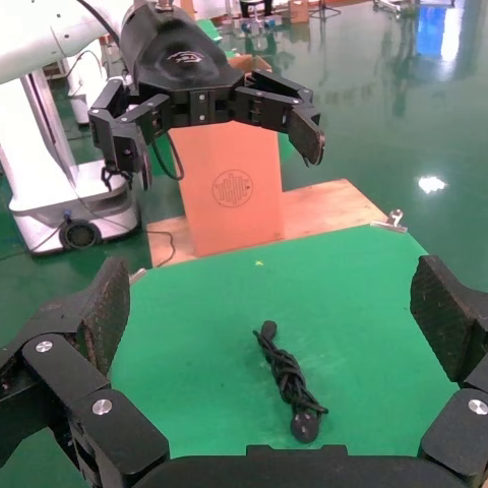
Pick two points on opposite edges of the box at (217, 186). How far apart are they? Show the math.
Physical size ~ 34.9 cm
Endpoints: (181, 193), (279, 175)
Size in the image = sqrt((279 - 181)**2 + (193 - 175)**2) = 100 px
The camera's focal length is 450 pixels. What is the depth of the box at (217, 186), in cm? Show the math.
Depth = focal length * physical size / size in the image = 450 * 34.9 / 100 = 157.1 cm
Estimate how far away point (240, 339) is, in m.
0.67
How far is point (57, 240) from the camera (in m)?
1.99
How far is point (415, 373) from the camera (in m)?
0.58
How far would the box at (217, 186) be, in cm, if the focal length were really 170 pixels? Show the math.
Depth = focal length * physical size / size in the image = 170 * 34.9 / 100 = 59.3 cm
